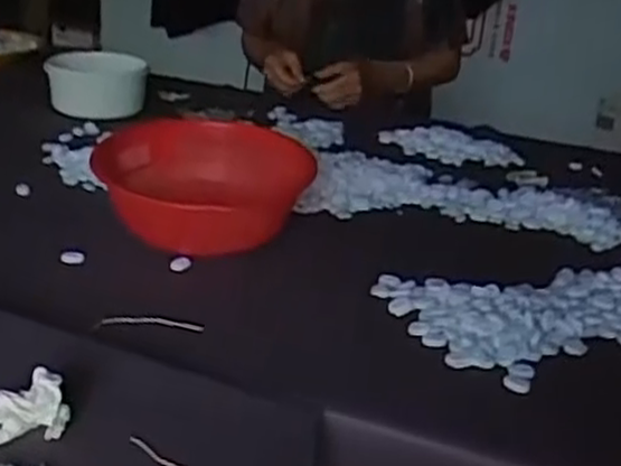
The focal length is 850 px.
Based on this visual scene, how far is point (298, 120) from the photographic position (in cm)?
140.1

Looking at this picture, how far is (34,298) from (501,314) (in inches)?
16.93

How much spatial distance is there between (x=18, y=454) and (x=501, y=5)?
7.580ft

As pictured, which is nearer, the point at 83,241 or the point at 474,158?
the point at 83,241

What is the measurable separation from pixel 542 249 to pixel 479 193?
0.397 ft

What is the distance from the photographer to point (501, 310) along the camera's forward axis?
0.796 m

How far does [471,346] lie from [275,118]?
30.71 inches

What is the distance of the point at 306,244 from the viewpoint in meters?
0.947

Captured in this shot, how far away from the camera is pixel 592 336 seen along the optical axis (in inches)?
31.32

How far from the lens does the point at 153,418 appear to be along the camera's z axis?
610 millimetres

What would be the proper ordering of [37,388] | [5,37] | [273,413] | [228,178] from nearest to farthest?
1. [37,388]
2. [273,413]
3. [228,178]
4. [5,37]

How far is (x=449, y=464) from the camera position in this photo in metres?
0.637

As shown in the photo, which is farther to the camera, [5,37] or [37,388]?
[5,37]

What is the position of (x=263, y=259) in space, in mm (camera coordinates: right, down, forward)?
(-49, 27, 888)

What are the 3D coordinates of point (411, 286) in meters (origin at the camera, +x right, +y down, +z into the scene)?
(0.102, 0.054, 0.856)

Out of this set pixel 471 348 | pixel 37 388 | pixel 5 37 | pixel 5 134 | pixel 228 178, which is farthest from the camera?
pixel 5 37

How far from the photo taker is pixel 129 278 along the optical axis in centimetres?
85.1

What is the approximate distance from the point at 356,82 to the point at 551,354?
0.789m

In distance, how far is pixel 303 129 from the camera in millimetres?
1390

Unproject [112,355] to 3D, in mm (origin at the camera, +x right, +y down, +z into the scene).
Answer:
(-160, 99, 687)

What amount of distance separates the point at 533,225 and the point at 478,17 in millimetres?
1584

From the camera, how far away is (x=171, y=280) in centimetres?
85.6

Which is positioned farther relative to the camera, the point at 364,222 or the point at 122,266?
the point at 364,222
